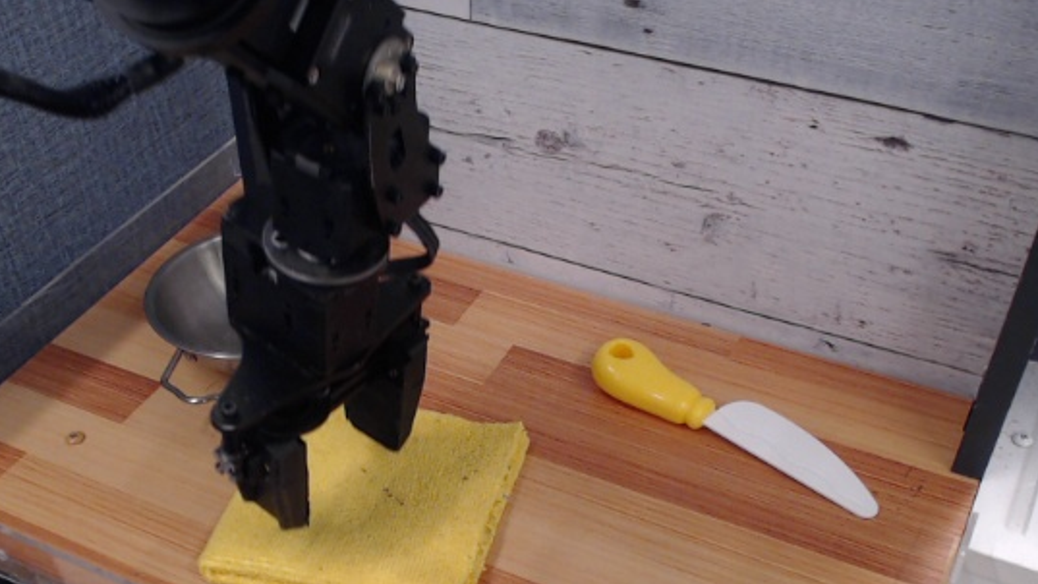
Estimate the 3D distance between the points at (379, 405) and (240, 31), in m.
0.199
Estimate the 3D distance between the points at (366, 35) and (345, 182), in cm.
4.7
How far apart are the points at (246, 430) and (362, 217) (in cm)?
8.3
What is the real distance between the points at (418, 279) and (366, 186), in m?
0.085
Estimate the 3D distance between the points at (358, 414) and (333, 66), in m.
0.187
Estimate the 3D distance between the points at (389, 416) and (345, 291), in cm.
8.8
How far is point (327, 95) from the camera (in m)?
0.302
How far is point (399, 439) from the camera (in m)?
0.460
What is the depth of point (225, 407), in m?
0.379
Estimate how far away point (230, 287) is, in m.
0.396
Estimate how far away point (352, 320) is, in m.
0.388
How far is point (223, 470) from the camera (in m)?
0.395
